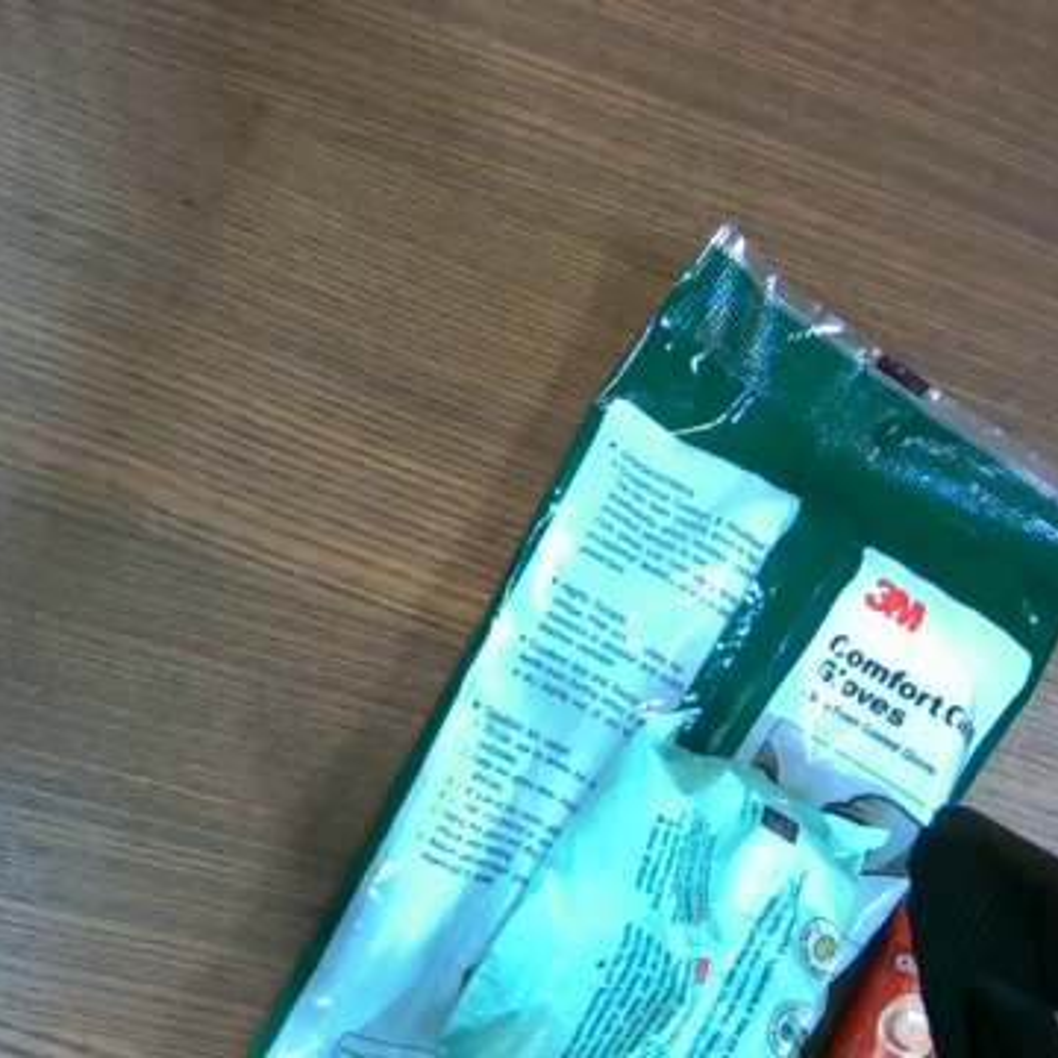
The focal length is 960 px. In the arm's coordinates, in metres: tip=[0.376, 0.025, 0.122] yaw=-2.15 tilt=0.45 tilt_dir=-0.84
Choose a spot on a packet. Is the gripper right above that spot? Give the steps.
Packet: at (736, 733)
Going straight down, the gripper lands at: (340, 658)
Offset right in the image ≈ 0.096 m
Offset up in the image ≈ -0.019 m
Image right, in the arm's axes = (cos(yaw), sin(yaw)) = (cos(-2.15), sin(-2.15)) = (-0.547, -0.837)
Image up, in the arm's axes = (-sin(yaw), cos(yaw)) = (0.837, -0.547)
Move = offset right × image right + offset up × image up = 0.096 × (-0.547, -0.837) + (-0.019) × (0.837, -0.547) = (-0.068, -0.070) m
New position = tip + move = (0.376, 0.025) + (-0.068, -0.070) = (0.308, -0.045) m
Distance to move = √((-0.068)² + (-0.070)²) = 0.098 m
Lined up (within 0.02 m)? 0.098 ≥ 0.02, so no
